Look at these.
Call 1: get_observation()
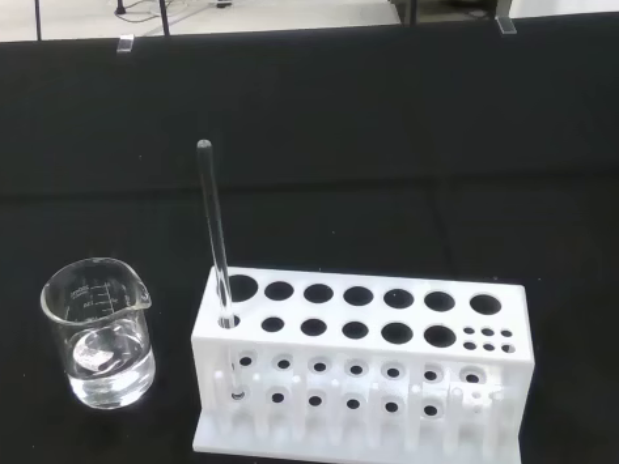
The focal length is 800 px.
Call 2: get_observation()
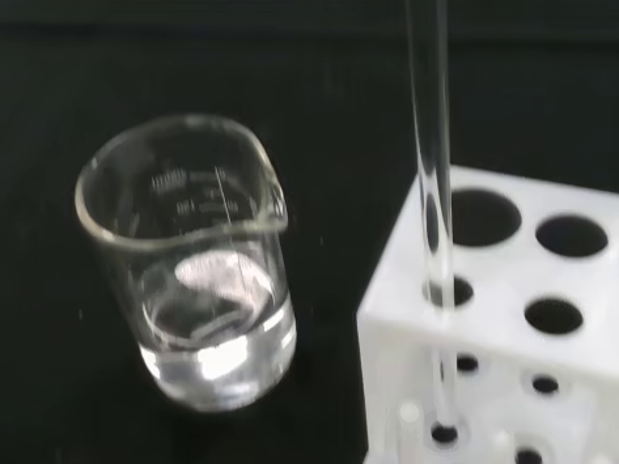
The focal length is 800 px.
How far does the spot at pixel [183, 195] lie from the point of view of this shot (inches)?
12.6 in
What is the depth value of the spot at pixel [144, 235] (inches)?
12.4 in
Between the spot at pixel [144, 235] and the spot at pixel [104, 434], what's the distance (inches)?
3.2 in
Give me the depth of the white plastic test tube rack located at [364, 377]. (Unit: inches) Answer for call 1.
21.4 in
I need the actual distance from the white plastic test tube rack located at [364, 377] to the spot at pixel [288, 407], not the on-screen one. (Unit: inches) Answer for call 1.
2.3 in
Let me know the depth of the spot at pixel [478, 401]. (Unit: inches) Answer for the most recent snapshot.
12.1 in
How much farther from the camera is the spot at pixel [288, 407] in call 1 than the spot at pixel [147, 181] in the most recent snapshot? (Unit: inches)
10.0 in
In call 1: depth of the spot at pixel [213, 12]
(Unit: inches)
110.5 in
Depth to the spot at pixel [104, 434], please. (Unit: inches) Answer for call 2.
12.7 in
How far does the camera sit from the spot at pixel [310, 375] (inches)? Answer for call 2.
13.0 in
